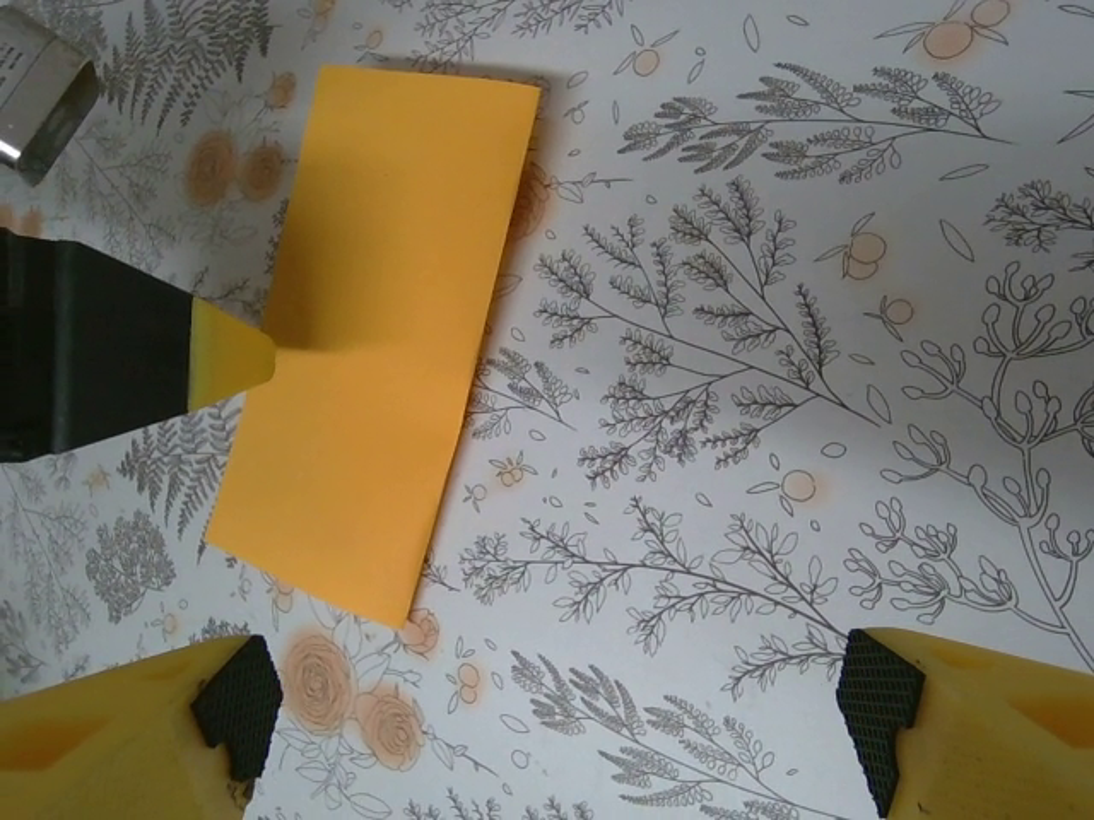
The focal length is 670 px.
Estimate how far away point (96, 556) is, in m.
0.348
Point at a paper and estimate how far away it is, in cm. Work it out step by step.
Position in the image: (412, 158)
Edge pixels: (307, 589), (433, 75)
Size in pixels = √((433 − 307)² + (589 − 75)²) = 529 px
True size ≈ 20.4 cm
Distance from the camera = focal length × true size / size in pixels = 670 × 20.4 / 529 = 25.8 cm
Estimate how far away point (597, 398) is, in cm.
22.1
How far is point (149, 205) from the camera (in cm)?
35.6
